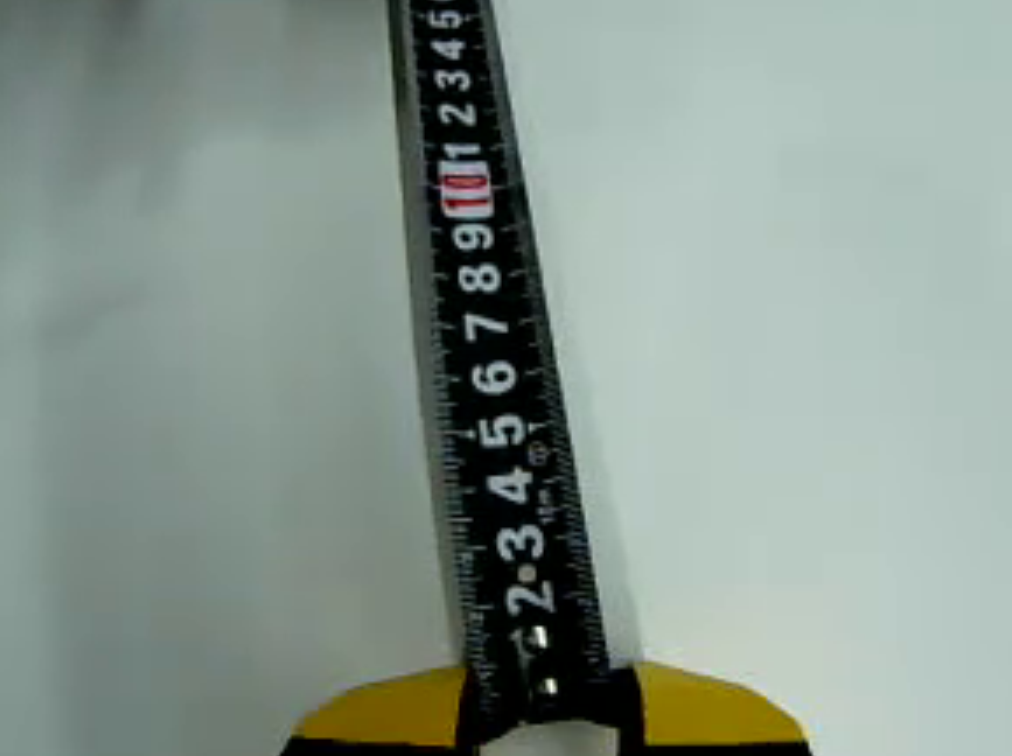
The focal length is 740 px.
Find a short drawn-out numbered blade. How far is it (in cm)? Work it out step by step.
Position in the image: (509, 491)
Edge pixels: (423, 341), (544, 320)
Size in pixels = sqrt((544 - 423)^2 + (341 - 320)^2) = 123 px
Actual size ≈ 2.1 cm
Distance from the camera = focal length * actual size / size in pixels = 740 * 2.1 / 123 = 12.6 cm
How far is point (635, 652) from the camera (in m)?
0.13
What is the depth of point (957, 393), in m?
0.14
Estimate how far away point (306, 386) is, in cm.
14.6
